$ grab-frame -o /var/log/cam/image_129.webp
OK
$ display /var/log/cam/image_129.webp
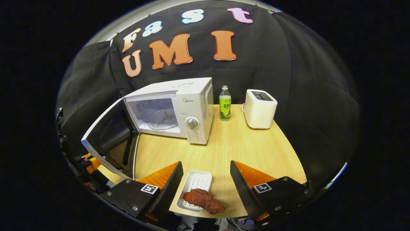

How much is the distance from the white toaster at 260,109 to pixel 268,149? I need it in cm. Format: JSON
{"result_cm": 20.3}

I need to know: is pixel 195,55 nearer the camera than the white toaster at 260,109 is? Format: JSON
{"result": false}

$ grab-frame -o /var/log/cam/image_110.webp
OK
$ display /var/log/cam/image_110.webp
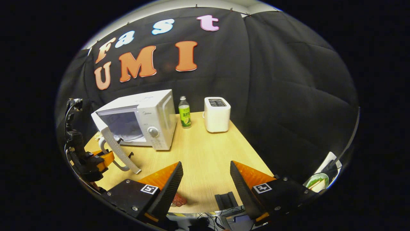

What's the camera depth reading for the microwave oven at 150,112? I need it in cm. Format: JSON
{"result_cm": 32.7}

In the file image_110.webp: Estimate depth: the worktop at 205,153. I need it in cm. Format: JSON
{"result_cm": 41.1}

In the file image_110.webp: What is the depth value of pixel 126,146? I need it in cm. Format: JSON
{"result_cm": 42.4}

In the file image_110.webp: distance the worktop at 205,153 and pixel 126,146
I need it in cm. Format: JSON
{"result_cm": 44.1}

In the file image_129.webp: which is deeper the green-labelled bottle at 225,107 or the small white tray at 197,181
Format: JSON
{"result": "green-labelled bottle"}

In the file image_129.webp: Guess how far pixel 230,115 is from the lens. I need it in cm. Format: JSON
{"result_cm": 61.3}

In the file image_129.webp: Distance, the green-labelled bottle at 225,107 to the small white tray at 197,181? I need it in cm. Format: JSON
{"result_cm": 41.5}

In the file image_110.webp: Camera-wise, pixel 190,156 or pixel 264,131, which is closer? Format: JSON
{"result": "pixel 190,156"}

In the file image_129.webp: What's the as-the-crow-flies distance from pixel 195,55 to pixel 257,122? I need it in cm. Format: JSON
{"result_cm": 66.1}

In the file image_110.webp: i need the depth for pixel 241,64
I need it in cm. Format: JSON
{"result_cm": 74.0}

